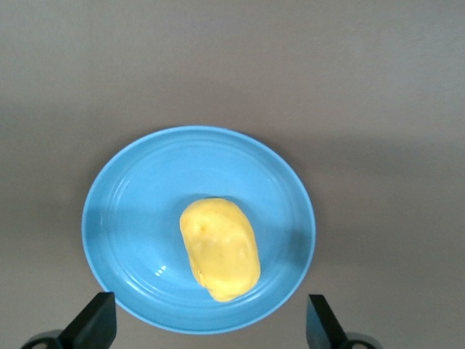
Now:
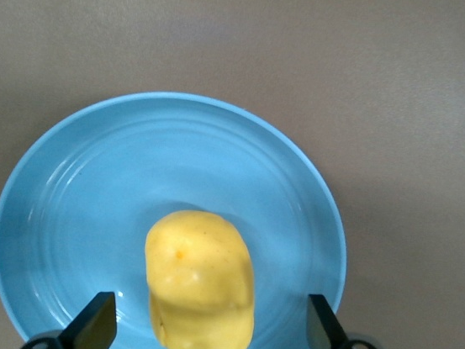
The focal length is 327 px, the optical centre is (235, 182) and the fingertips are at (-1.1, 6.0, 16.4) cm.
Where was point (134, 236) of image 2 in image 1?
[171, 221]
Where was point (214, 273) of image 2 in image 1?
[227, 236]
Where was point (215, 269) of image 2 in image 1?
[227, 233]
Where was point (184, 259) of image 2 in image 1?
[206, 230]
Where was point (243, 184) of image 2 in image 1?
[237, 174]
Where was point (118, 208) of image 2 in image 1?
[156, 205]
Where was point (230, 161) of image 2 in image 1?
[225, 161]
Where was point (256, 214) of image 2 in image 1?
[250, 192]
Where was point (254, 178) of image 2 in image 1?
[244, 169]
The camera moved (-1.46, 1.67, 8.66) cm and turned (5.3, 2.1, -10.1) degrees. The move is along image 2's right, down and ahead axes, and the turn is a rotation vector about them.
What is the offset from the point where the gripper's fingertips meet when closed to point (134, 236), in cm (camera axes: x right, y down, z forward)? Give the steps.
In image 1: (171, 221)
Lens distortion: small, but the point shifts too little to triangulate reliably
Estimated depth: about 19.6 cm
Right of the camera = (x - centre x) * depth / focal length = (134 - 235) * 19.6 / 327 = -6.1 cm
Down from the camera = (y - centre y) * depth / focal length = (236 - 182) * 19.6 / 327 = 3.2 cm
Offset = (right, down, depth) - fingertips = (-6.1, 3.2, 19.6) - (-1.1, 6.0, 16.4) = (-5.0, -2.8, 3.2) cm
Would closing now pinch that exact spot? no
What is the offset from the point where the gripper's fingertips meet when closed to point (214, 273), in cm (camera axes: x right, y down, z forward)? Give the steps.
In image 1: (227, 236)
Lens distortion: small, but the point shifts too little to triangulate reliably
Estimated depth: about 16.2 cm
Right of the camera = (x - centre x) * depth / focal length = (214 - 235) * 16.2 / 327 = -1.0 cm
Down from the camera = (y - centre y) * depth / focal length = (273 - 182) * 16.2 / 327 = 4.5 cm
Offset = (right, down, depth) - fingertips = (-1.0, 4.5, 16.2) - (-1.1, 6.0, 16.4) = (0.1, -1.5, -0.2) cm
Would closing now pinch that exact spot? maybe
